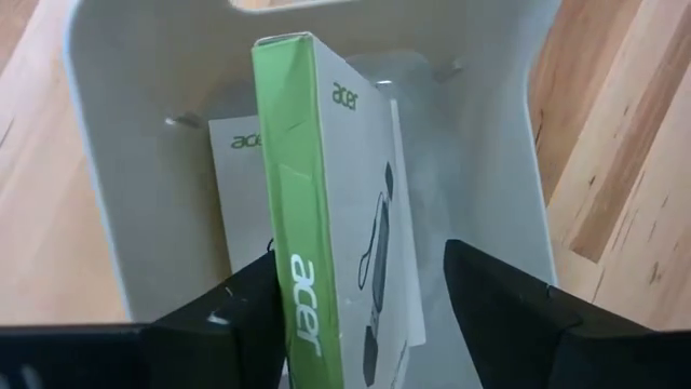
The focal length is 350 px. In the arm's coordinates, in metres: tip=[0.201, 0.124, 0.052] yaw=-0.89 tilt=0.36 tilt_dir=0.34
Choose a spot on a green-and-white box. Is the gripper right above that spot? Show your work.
Green-and-white box: pixel (329, 205)
Where the gripper would land: (350, 232)
Offset right in the picture ≈ -0.018 m
Offset up in the picture ≈ 0.017 m
Picture right, in the arm's axes = (cos(yaw), sin(yaw)) = (cos(-0.89), sin(-0.89)) = (0.629, -0.777)
Picture up, in the arm's axes = (-sin(yaw), cos(yaw)) = (0.777, 0.629)
Move = offset right × picture right + offset up × picture up = -0.018 × (0.629, -0.777) + 0.017 × (0.777, 0.629) = (0.002, 0.025) m
Goal = tip + move = (0.201, 0.124) + (0.002, 0.025) = (0.203, 0.149) m
Length of the move = √(0.002² + 0.025²) = 0.025 m
Lined up (within 0.02 m)? 0.025 ≥ 0.02, so no
